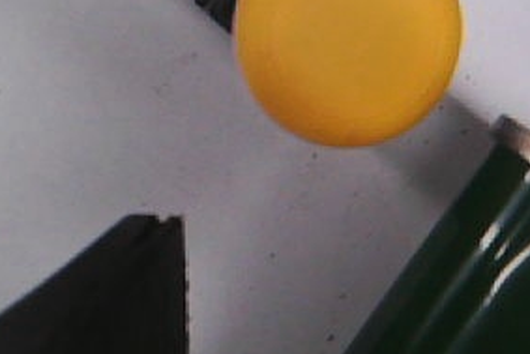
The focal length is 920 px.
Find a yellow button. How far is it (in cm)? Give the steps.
Location: (347, 27)
Edges: (235, 29), (461, 29)
Apparent size = 461 - 235 = 226 px
Physical size ≈ 3.8 cm
Depth = focal length · physical size / apparent size = 920 · 3.8 / 226 = 15.5 cm
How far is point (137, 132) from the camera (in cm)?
21.9
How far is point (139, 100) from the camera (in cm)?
21.8
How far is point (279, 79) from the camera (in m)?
0.151
